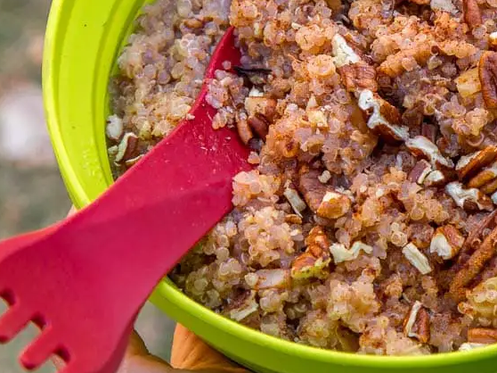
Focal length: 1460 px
- the chopped pecan piece at pixel (486, 249)–the red spork at pixel (112, 251) distance: 80 millimetres
- the quinoa porridge z distance from camera: 330 millimetres
